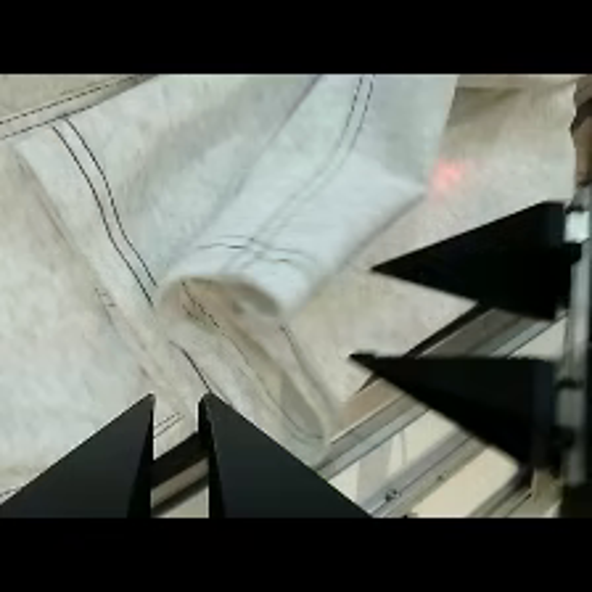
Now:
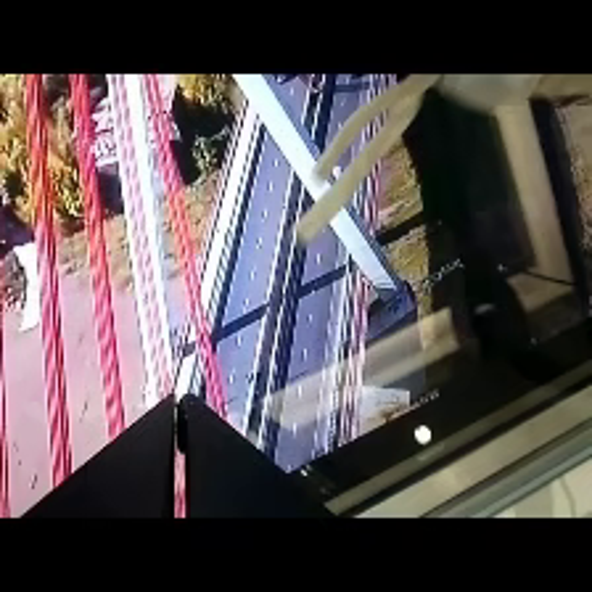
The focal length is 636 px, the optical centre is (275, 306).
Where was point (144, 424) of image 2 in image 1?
on the gripper
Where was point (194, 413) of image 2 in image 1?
on the gripper
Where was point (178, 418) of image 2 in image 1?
on the gripper
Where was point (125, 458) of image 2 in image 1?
on the gripper
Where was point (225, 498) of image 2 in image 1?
on the gripper
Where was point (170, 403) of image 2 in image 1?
on the gripper
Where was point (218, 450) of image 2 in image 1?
on the gripper
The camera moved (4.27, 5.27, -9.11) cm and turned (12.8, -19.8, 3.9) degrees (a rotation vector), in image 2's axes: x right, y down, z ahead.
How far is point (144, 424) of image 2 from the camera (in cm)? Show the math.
Match in image 1: it moves with the camera, so can't triangulate
Depth ≈ 13.8 cm
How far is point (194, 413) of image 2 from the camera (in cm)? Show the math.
Match in image 1: it moves with the camera, so can't triangulate
Depth ≈ 14.7 cm
